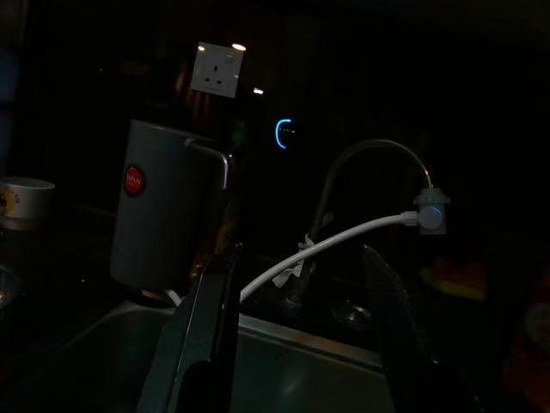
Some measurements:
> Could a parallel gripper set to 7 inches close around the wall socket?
Yes.
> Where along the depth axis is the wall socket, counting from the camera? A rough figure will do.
Approx. 24 inches.
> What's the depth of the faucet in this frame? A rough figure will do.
Approx. 20 inches.
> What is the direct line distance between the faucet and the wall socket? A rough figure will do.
Approx. 12 inches.
